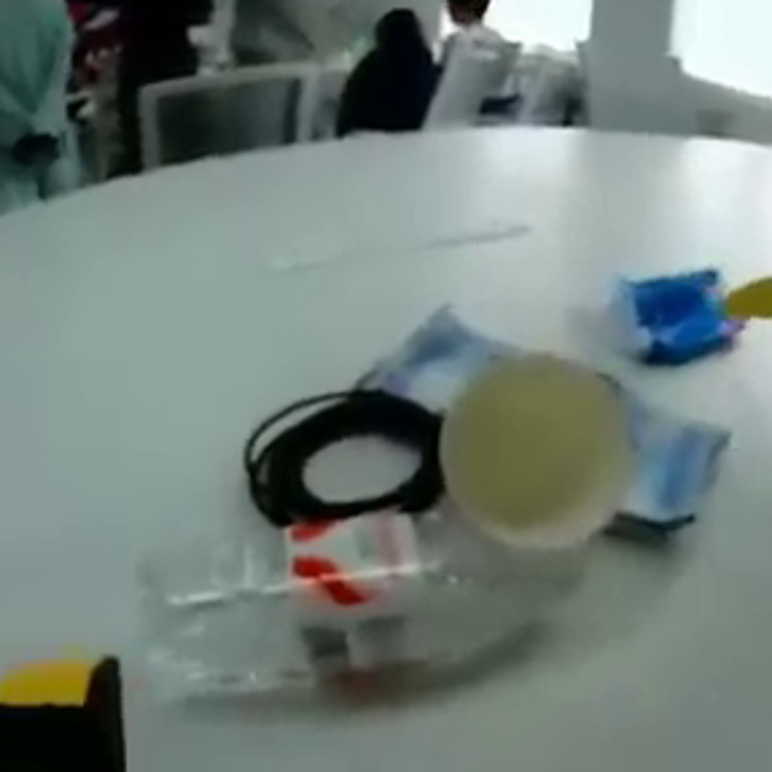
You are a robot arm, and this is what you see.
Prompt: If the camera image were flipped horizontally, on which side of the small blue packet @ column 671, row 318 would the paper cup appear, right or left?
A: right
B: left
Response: A

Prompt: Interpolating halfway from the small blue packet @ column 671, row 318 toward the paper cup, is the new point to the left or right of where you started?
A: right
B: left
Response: B

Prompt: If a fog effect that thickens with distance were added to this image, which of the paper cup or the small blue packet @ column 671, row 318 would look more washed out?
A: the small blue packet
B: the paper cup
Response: A

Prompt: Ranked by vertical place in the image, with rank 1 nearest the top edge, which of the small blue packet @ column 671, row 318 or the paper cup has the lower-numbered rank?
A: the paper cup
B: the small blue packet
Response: B

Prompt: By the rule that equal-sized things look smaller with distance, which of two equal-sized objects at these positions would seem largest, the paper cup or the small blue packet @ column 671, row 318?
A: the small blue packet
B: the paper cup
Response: B

